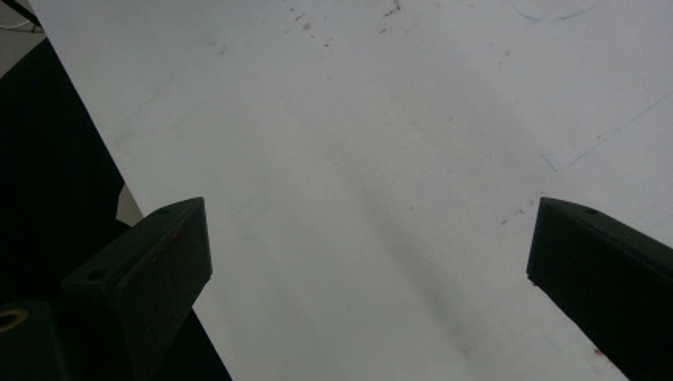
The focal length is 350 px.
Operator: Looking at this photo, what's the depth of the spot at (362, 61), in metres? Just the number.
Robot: 0.245
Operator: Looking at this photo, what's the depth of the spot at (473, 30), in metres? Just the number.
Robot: 0.233
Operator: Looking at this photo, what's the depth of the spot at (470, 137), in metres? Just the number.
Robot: 0.223
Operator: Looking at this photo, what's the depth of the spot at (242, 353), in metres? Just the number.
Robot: 0.231
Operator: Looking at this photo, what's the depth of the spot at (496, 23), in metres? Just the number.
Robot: 0.231
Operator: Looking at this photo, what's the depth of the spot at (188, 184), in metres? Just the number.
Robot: 0.257
